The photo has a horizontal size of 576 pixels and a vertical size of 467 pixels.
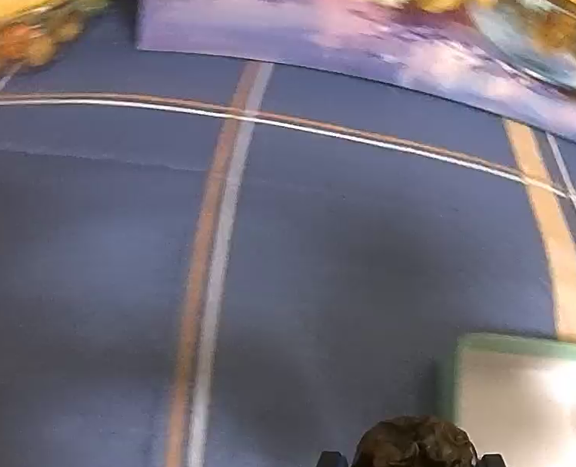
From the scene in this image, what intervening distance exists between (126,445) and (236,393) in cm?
5.4

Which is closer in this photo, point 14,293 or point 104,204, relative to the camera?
point 14,293

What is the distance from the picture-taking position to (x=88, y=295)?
21.4cm

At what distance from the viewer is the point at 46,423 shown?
0.178 metres

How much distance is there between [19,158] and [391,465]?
27.0cm

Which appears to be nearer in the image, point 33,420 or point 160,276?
point 33,420

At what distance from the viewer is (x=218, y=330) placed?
21.3cm

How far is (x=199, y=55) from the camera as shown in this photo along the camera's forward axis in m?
0.331

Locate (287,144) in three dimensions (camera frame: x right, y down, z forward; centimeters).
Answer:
(-0.2, -5.4, 28.4)

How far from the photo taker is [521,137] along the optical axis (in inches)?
13.23

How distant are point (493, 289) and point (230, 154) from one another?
0.169m

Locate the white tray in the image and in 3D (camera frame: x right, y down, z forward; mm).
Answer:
(449,383), at (71, 66, 192)

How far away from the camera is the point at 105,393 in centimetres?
19.0

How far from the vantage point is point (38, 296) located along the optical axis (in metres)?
0.210

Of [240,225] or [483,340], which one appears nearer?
[483,340]

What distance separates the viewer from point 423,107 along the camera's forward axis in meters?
0.332

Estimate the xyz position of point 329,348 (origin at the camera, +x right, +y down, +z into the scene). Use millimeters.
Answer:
(19, 53, 214)

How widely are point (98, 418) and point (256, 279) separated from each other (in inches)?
3.90

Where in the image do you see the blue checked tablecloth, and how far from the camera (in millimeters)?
(51, 277), 217 millimeters
